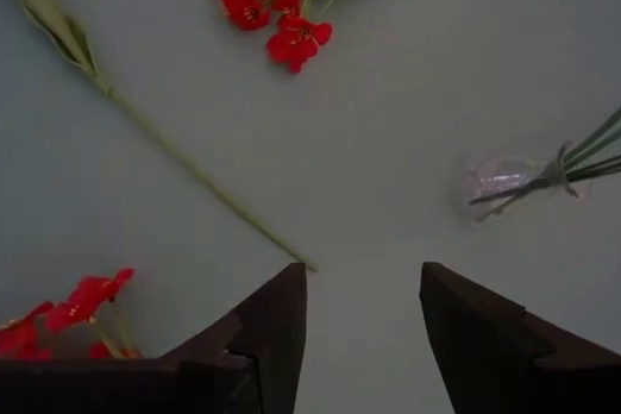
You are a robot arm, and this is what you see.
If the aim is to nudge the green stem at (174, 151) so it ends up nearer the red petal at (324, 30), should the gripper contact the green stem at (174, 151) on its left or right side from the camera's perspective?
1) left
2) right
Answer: 1
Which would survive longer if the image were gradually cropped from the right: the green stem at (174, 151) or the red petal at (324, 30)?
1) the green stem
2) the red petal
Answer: 1
